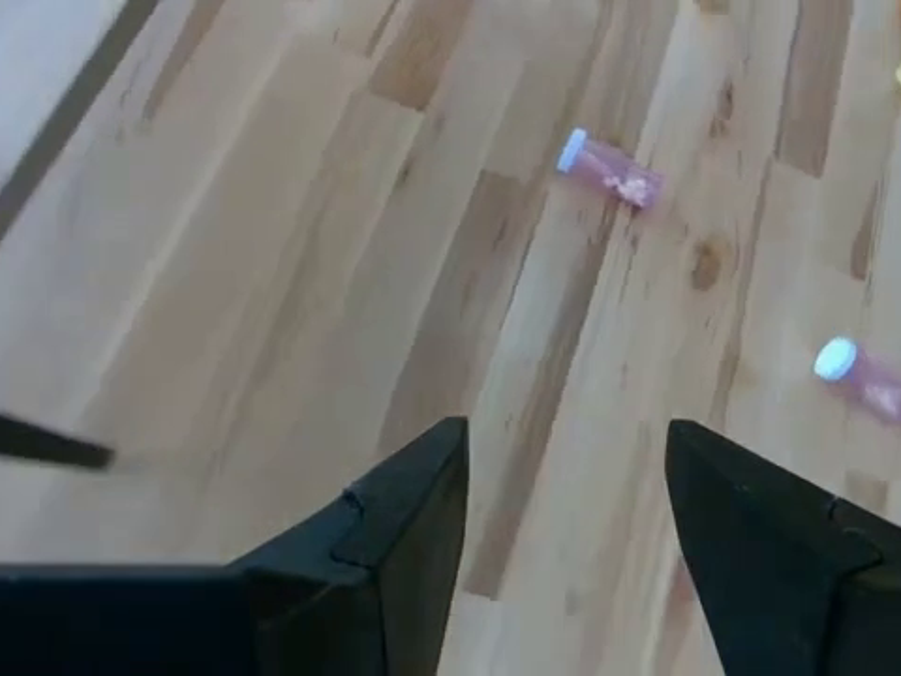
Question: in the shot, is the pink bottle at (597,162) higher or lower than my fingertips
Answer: The pink bottle at (597,162) is higher in the shot.

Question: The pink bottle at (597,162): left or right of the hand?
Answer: Right for the pink bottle at (597,162).

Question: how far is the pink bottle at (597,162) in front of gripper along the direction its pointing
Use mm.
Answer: 298 mm more.

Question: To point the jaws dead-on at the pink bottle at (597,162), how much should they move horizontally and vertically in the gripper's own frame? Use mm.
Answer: It's 35 mm right and 32 mm up in the gripper's frame.

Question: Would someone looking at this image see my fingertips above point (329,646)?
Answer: Yes.

